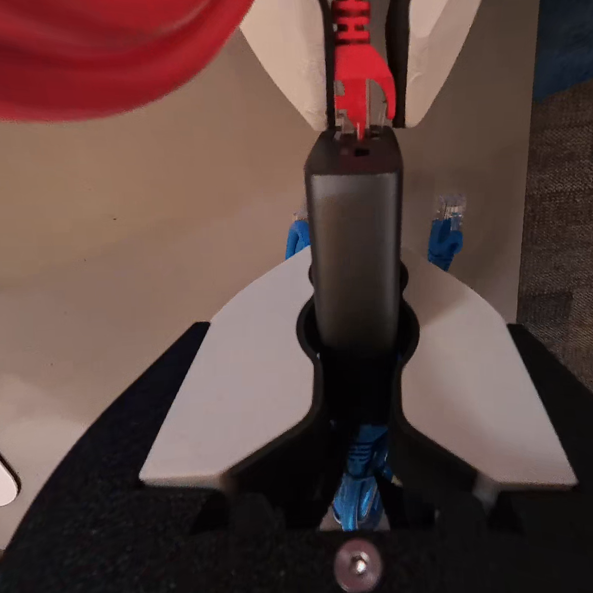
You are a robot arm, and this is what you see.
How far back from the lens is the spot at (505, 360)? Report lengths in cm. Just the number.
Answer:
7.9
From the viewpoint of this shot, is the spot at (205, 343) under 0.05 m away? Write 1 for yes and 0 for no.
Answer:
0
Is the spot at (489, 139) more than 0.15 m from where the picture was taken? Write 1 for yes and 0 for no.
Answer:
1
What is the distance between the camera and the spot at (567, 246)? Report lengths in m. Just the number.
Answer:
0.873
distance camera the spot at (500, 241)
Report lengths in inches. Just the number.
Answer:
8.7
